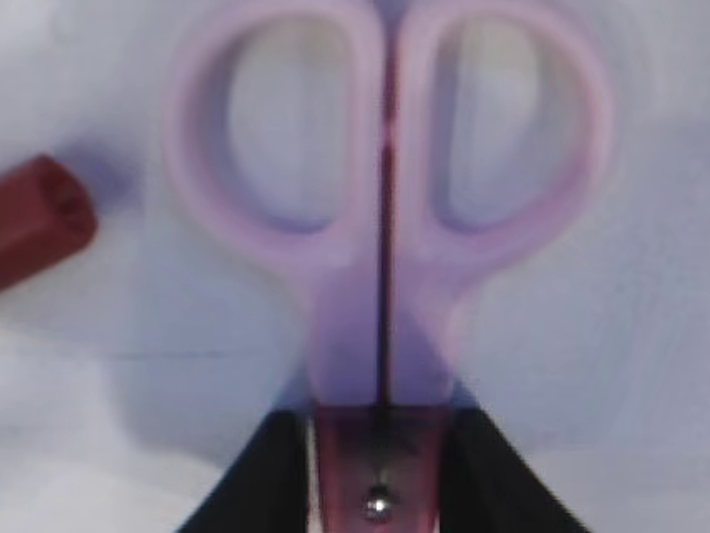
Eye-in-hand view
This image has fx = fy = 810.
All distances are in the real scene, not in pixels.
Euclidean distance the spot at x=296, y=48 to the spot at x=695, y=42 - 47 mm.
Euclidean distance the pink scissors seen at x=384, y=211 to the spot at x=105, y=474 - 58 mm.
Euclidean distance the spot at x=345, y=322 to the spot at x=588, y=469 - 45 mm.
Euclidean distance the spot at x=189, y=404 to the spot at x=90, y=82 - 46 mm.
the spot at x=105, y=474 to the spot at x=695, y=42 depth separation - 27 mm.
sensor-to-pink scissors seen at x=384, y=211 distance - 102 mm.
